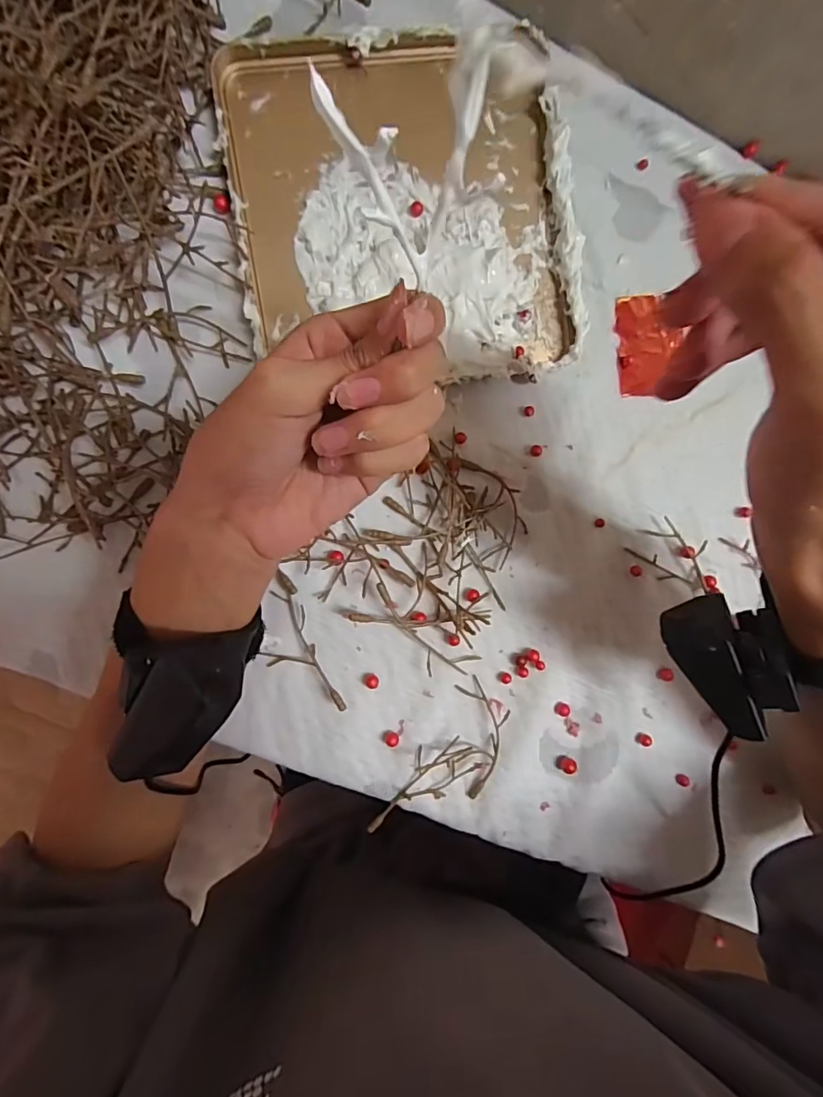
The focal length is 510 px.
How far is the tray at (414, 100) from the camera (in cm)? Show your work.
Edge pixels: (231, 206), (574, 206)
Real size ≈ 19.5 cm
Size in the image = 574 − 231 = 343 px
Depth = focal length × real size ÷ size in the image = 510 × 19.5 ÷ 343 = 29.0 cm
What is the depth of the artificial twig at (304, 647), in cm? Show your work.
Edge pixels: (279, 570), (339, 711)
Real size ≈ 9.0 cm
Size in the image = √((339 − 279)² + (711 − 570)²) = 153 px
Depth = focal length × real size ÷ size in the image = 510 × 9.0 ÷ 153 = 30.0 cm
